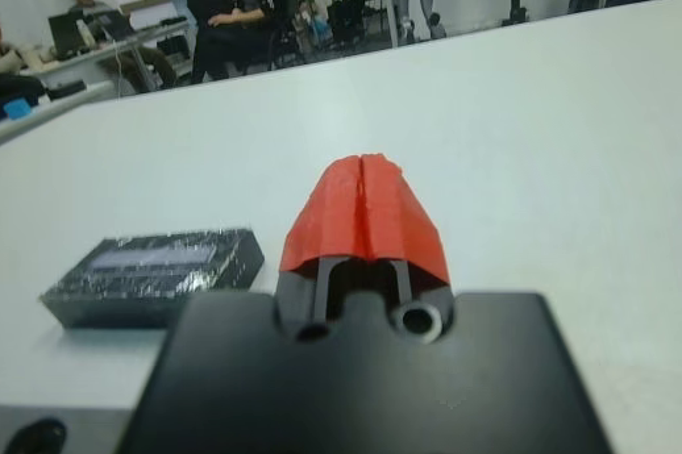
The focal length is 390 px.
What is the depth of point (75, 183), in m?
0.443
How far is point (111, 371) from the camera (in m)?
0.189
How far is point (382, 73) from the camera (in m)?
0.571
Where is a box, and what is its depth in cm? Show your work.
Location: (133, 282)
Edge pixels: (48, 290), (255, 273)
Size in the image = √((255 - 48)² + (290 - 273)²) = 208 px
True size ≈ 11.8 cm
Depth = focal length × true size / size in the image = 390 × 11.8 / 208 = 22.1 cm
